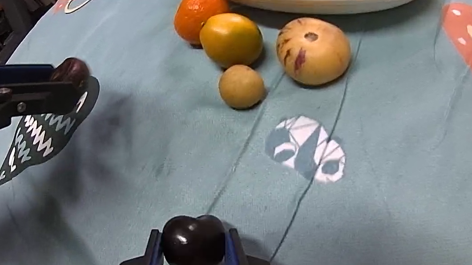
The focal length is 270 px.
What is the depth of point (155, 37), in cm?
22.7
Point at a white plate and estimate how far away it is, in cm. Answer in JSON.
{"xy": [336, 1], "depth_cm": 12.9}
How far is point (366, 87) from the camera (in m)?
0.14
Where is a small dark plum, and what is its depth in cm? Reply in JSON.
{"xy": [190, 242], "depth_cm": 11.3}
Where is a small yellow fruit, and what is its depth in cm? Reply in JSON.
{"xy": [242, 90], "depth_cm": 14.9}
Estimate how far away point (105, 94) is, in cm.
21.9
